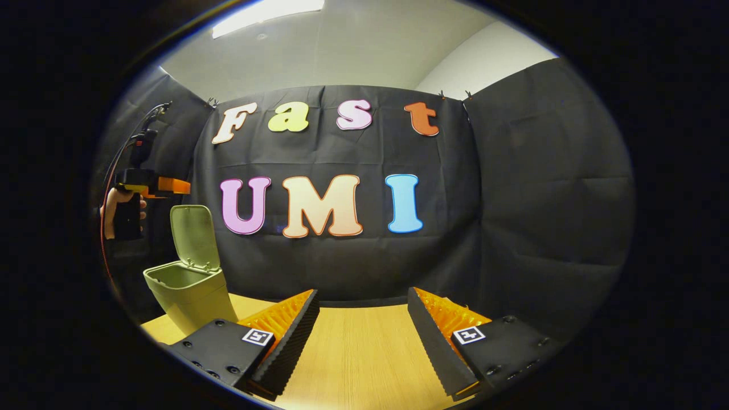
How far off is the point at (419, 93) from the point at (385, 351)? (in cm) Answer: 150.6 cm
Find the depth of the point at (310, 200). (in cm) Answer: 84.2 cm
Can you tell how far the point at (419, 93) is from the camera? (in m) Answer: 0.920 m
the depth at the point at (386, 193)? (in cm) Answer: 86.8 cm
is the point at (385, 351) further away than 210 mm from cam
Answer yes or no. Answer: yes
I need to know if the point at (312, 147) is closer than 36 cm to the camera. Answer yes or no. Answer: no
